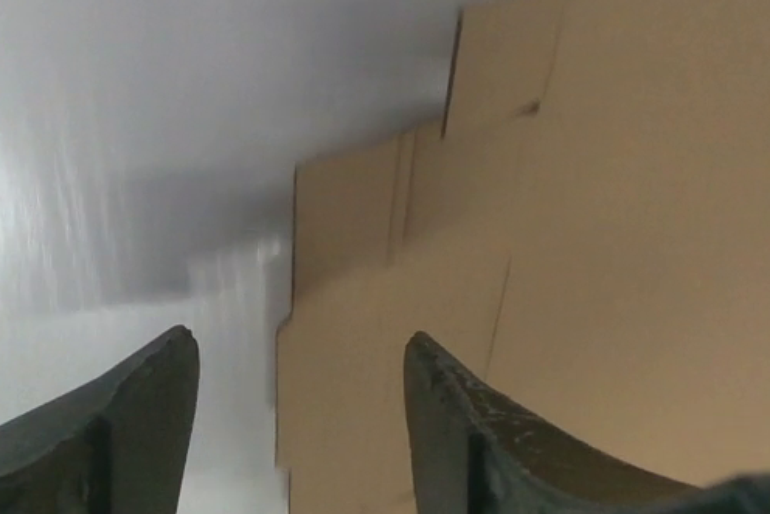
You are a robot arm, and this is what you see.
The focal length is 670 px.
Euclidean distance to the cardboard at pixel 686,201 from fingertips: 4.6 inches
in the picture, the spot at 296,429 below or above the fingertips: below
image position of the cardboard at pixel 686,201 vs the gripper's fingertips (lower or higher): higher
